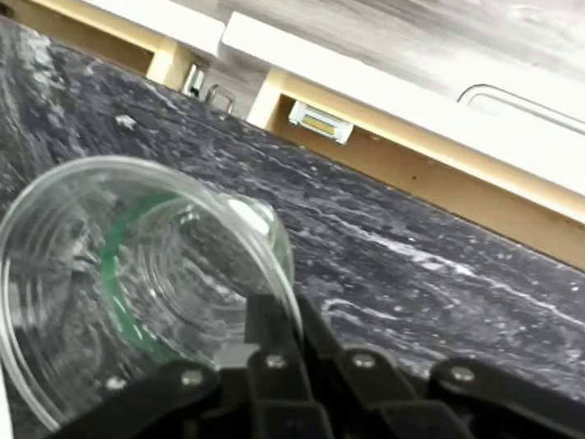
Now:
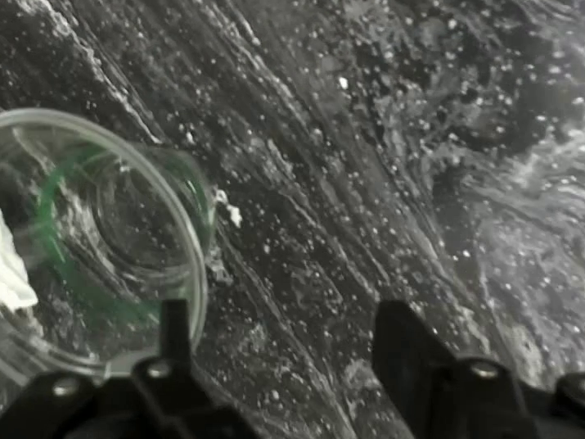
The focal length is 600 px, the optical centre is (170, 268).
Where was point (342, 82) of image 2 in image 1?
hidden
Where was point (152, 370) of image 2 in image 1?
on the gripper
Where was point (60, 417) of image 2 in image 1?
on the gripper
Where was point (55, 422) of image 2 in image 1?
on the gripper
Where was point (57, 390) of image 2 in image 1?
on the gripper
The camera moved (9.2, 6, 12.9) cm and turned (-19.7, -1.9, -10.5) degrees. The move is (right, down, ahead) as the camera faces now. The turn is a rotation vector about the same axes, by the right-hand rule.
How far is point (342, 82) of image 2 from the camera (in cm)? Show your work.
Match in image 1: hidden, so can't triangulate
Estimated depth ≈ 20.0 cm
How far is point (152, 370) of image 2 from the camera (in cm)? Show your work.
Match in image 1: it moves with the camera, so can't triangulate
Estimated depth ≈ 12.3 cm
